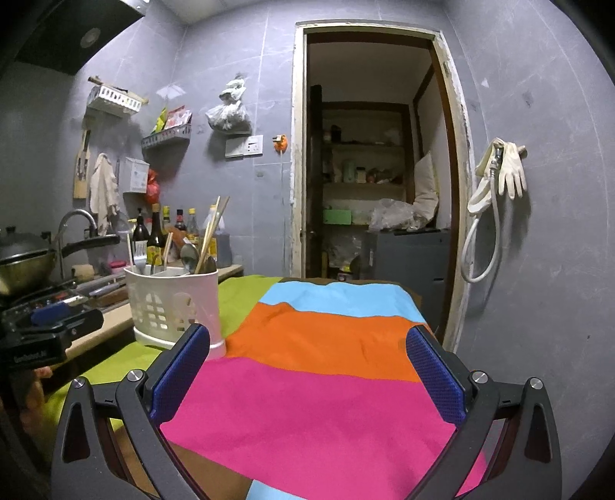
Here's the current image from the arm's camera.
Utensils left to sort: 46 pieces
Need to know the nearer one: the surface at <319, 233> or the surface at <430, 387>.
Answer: The surface at <430, 387>
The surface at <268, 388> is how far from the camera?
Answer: About 10.0 inches
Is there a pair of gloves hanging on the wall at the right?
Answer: Yes, there is.
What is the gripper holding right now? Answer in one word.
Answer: Nothing
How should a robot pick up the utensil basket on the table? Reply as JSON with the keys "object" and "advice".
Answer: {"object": "utensil basket", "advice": "Grip the rim firmly and keep it upright so the utensils do not spill out."}
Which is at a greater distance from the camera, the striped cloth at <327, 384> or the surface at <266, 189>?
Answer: The surface at <266, 189>
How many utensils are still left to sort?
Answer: 46 pieces
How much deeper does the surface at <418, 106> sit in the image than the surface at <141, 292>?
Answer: About 51.9 inches
